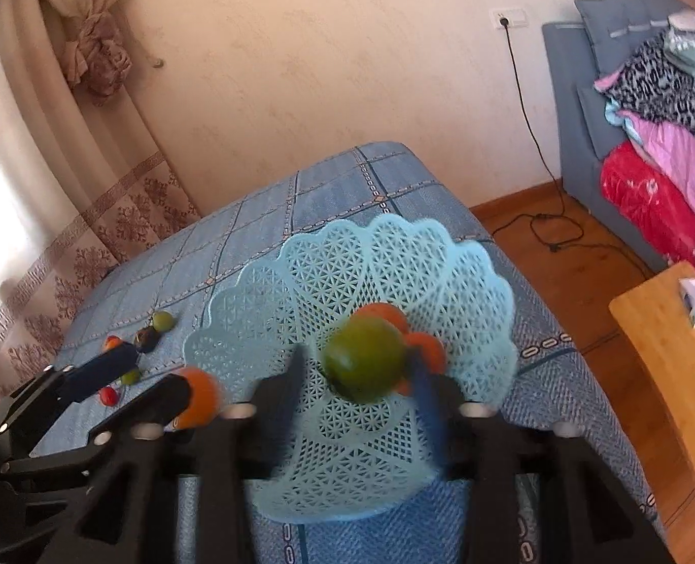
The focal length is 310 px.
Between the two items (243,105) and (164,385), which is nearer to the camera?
(164,385)

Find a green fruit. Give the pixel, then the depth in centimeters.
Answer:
[363, 360], 10.4 centimeters

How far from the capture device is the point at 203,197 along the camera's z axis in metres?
1.227

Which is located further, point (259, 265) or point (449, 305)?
point (259, 265)

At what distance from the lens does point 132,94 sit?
0.872 meters

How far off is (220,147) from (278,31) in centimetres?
52.0

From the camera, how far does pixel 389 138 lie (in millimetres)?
1142

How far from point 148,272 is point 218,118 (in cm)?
80.5

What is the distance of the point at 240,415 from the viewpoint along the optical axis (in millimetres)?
77

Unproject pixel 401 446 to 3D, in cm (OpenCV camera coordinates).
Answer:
(2.8, 8.9, 15.0)

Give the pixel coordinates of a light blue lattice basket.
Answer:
(409, 266)

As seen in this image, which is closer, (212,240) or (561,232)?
(212,240)

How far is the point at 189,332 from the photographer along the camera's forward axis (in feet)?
1.095

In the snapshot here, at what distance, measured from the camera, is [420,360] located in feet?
0.363

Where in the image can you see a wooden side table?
(683, 368)

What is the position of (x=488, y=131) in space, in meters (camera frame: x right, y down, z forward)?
(0.606, -0.646, 1.130)

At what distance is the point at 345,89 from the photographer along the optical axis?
1008 mm

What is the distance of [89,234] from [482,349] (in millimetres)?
931

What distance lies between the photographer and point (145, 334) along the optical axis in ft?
1.104

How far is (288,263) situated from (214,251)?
26.0cm
